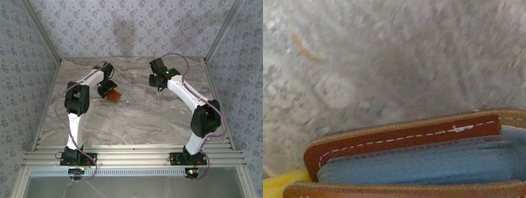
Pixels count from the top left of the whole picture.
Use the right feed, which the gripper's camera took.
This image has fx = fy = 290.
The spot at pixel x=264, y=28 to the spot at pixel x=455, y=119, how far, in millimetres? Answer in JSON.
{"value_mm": 54}

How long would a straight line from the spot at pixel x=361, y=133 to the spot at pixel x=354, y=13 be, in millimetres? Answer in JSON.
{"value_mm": 34}

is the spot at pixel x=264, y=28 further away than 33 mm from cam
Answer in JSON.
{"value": true}

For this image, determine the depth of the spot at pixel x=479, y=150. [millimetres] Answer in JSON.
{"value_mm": 77}

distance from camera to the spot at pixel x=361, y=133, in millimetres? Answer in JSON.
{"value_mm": 84}

